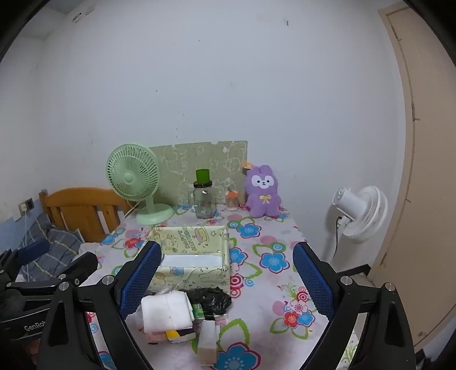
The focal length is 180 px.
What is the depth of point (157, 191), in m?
0.79
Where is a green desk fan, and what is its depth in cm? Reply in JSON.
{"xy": [132, 166], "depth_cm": 51.9}
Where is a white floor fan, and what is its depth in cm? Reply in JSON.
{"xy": [364, 210], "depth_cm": 59.9}
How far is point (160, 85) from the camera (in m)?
0.62
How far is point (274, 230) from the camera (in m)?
0.58
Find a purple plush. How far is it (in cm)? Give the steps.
Location: (260, 185)
Endpoints: (247, 193), (277, 189)
Apparent size = sqrt((277 - 247)^2 + (193 - 189)^2) = 30 px
Real size ≈ 11.9 cm
Depth = focal length * real size / apparent size = 180 * 11.9 / 30 = 71.4 cm
